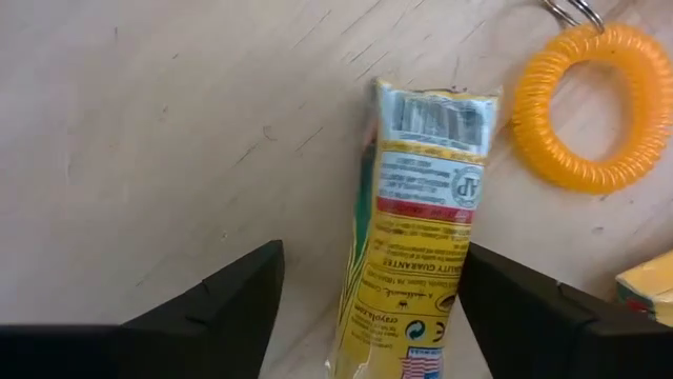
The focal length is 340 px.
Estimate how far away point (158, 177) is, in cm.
10.2
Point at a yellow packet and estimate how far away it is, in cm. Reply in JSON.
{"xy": [414, 242], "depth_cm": 8.6}
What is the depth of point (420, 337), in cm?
9.0
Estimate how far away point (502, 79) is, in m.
0.105
